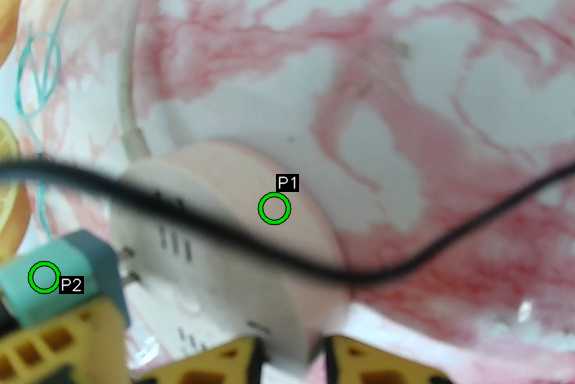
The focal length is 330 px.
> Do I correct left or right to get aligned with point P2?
left
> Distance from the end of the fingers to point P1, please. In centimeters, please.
4.5
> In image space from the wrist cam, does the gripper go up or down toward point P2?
up
